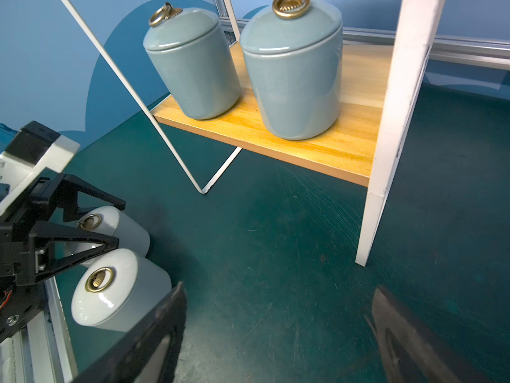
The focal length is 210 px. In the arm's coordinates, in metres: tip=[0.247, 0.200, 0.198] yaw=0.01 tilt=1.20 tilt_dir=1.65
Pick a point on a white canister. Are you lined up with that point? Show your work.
White canister: at (122, 285)
Going straight down, the gripper lands at: (305, 353)
Offset right in the picture ≈ -0.191 m
Offset up in the picture ≈ 0.051 m
Picture right, in the arm's axes = (cos(yaw), sin(yaw)) = (cos(0.01), sin(0.01)) = (1.000, 0.010)
Picture up, in the arm's axes = (-sin(yaw), cos(yaw)) = (-0.010, 1.000)
Move = offset right × picture right + offset up × picture up = -0.191 × (1.000, 0.010) + 0.051 × (-0.010, 1.000) = (-0.192, 0.049) m
New position = tip + move = (0.247, 0.200) + (-0.192, 0.049) = (0.055, 0.249) m
Length of the move = √((-0.192)² + 0.049²) = 0.198 m
Lined up (within 0.02 m)? 0.198 ≥ 0.02, so no
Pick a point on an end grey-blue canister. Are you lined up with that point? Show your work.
End grey-blue canister: at (184, 41)
Going straight down, the gripper lands at: (305, 353)
Offset right in the picture ≈ -0.073 m
Offset up in the picture ≈ 0.186 m
Picture right, in the arm's axes = (cos(yaw), sin(yaw)) = (cos(0.01), sin(0.01)) = (1.000, 0.010)
Picture up, in the arm's axes = (-sin(yaw), cos(yaw)) = (-0.010, 1.000)
Move = offset right × picture right + offset up × picture up = -0.073 × (1.000, 0.010) + 0.186 × (-0.010, 1.000) = (-0.075, 0.185) m
New position = tip + move = (0.247, 0.200) + (-0.075, 0.185) = (0.172, 0.385) m
Length of the move = √((-0.075)² + 0.185²) = 0.200 m
Lined up (within 0.02 m)? 0.200 ≥ 0.02, so no
